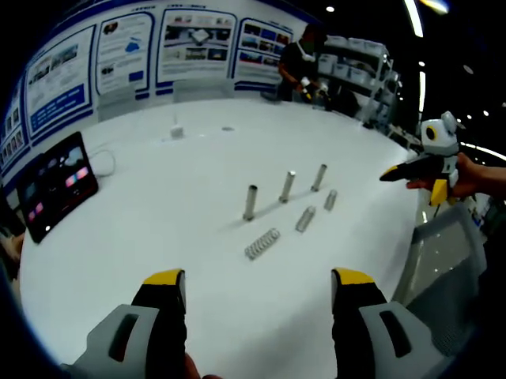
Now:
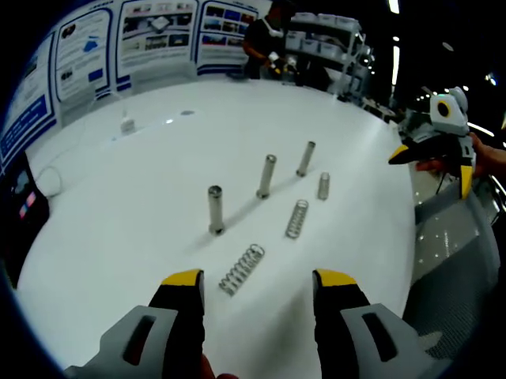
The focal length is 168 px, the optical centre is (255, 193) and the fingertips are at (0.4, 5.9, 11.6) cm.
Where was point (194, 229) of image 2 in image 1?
[227, 217]
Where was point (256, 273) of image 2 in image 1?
[271, 250]
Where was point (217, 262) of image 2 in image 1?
[243, 239]
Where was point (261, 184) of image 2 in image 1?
[283, 192]
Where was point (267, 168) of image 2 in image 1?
[288, 181]
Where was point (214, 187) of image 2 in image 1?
[251, 186]
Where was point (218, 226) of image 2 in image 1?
[250, 215]
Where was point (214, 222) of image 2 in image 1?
[247, 212]
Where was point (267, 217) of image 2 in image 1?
[284, 215]
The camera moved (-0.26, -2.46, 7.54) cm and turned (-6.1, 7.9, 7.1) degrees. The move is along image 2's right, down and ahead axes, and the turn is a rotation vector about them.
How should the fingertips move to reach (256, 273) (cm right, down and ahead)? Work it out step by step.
Same point in image 1: (271, 250)
Lens distortion: too large to triangulate
Depth ≈ 14.3 cm
Right of the camera ≈ 0.1 cm
Down from the camera ≈ 7.4 cm
From the fingertips = (right, down, depth) - fingertips = (0.1, 7.4, 14.3) - (0.4, 5.9, 11.6) = (-0.3, 1.5, 2.7) cm
Between the fingers? no
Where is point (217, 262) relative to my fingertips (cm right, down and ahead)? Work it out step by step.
Same point in image 1: (243, 239)
Lens distortion: too large to triangulate
Depth ≈ 14.5 cm
Right of the camera ≈ -3.6 cm
Down from the camera ≈ 6.5 cm
From the fingertips = (right, down, depth) - fingertips = (-3.6, 6.5, 14.5) - (0.4, 5.9, 11.6) = (-4.0, 0.6, 2.9) cm
Between the fingers? no
